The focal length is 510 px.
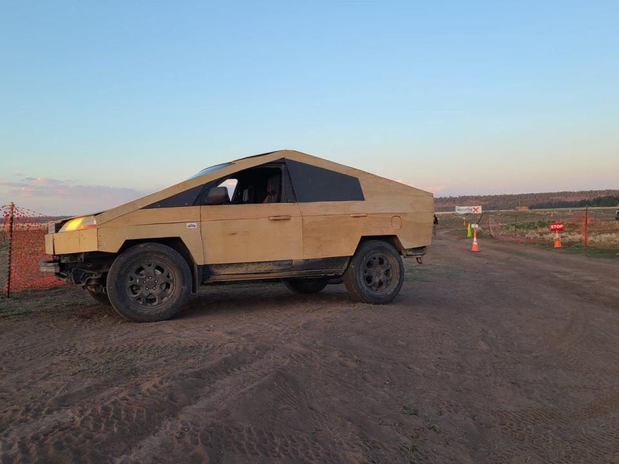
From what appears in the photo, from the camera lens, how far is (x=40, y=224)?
8.96 m

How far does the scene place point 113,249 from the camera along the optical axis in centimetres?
634

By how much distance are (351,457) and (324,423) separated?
1.30 feet

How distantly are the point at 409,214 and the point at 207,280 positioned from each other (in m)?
3.29

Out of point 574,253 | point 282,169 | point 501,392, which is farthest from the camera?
point 574,253

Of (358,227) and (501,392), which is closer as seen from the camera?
(501,392)

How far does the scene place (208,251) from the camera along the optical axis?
6.77 meters

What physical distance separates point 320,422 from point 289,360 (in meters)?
1.05

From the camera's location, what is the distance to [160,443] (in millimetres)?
3109

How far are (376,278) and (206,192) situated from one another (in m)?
2.86

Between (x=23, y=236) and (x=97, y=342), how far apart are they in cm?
563

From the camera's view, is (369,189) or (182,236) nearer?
(182,236)

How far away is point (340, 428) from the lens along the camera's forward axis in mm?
3648

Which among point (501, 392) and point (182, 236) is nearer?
point (501, 392)

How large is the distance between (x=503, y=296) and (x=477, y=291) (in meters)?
0.60

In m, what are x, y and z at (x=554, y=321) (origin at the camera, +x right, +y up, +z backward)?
(3.71, -1.35, -7.79)

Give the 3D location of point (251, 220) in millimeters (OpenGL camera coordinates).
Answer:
(-790, 162, -6973)

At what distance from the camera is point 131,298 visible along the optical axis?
20.8ft

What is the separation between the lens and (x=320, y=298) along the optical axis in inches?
328

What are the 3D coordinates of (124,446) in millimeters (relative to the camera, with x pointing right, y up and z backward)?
(-1094, -1269, -3039)

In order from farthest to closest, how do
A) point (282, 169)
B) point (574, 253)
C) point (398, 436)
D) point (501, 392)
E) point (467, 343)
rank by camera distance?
point (574, 253) > point (282, 169) > point (467, 343) > point (501, 392) > point (398, 436)

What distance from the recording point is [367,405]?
161 inches

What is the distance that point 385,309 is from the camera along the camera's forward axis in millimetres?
7324
